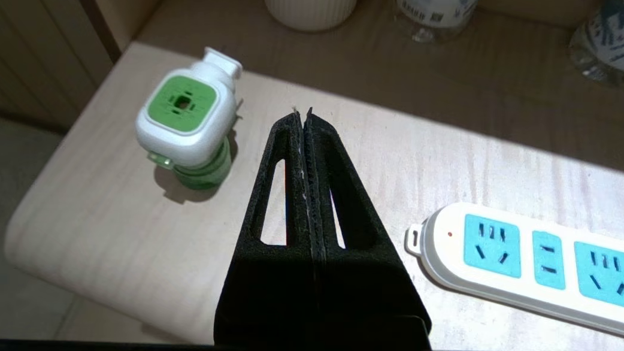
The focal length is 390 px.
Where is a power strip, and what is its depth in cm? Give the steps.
Pixel: (530, 263)
Edge pixels: (522, 308), (545, 223)
Apparent size = sqrt((545 - 522)^2 + (308 - 223)^2) = 88 px
Actual size: about 5.5 cm
Distance from the camera = focal length * actual size / apparent size = 390 * 5.5 / 88 = 24.4 cm
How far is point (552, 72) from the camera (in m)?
0.345
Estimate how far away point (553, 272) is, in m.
0.232
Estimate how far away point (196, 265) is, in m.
0.270
